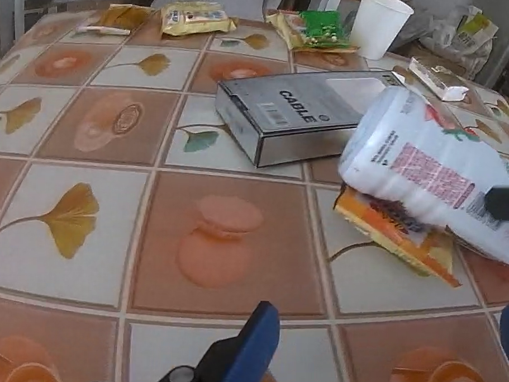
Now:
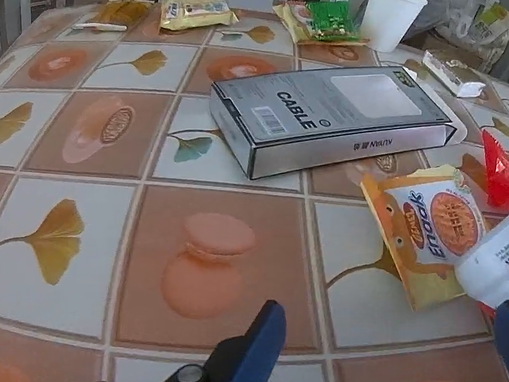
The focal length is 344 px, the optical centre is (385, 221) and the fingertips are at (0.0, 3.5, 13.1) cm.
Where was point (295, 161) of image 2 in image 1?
[297, 151]
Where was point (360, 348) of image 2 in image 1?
[363, 315]
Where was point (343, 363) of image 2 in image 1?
[347, 328]
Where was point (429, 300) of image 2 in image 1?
[426, 274]
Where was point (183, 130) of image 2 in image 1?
[191, 124]
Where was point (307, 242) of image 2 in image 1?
[310, 222]
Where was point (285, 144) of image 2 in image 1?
[290, 135]
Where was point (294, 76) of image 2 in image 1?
[292, 78]
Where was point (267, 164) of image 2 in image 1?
[273, 153]
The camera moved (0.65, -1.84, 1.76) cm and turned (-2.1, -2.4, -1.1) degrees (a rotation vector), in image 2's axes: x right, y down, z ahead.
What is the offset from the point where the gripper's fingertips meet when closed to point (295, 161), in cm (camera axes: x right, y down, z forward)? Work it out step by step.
In image 1: (297, 151)
Lens distortion: small
With the camera's turn undone = (297, 151) rotated by (2.1, 2.4, 1.1) degrees = (313, 137)
Disparity in y = 137 - 161 = -24 px
Pixels from centre = 137 - 221 = -84 px
Depth = (focal length × move down - pixels from centre × move ahead) / disparity = (344 × (-1.84) - (-84) × 1.76) / (-24) = (-632.96 - (-147.84)) / (-24) = -485.12 / (-24) = 20.2 cm
Right of the camera ≈ -5.5 cm
Down from the camera ≈ -3.7 cm
From the fingertips = (right, down, depth) - fingertips = (-5.5, -3.7, 20.2) - (0.0, 3.5, 13.1) = (-5.5, -7.2, 7.1) cm
Between the fingers? no
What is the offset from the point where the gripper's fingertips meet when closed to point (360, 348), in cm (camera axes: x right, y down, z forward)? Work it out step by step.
In image 1: (363, 315)
Lens distortion: too large to triangulate
Depth by eye ≈ 15.1 cm
Right of the camera ≈ -1.2 cm
Down from the camera ≈ 5.9 cm
From the fingertips = (right, down, depth) - fingertips = (-1.2, 5.9, 15.1) - (0.0, 3.5, 13.1) = (-1.2, 2.4, 2.0) cm
Between the fingers? no
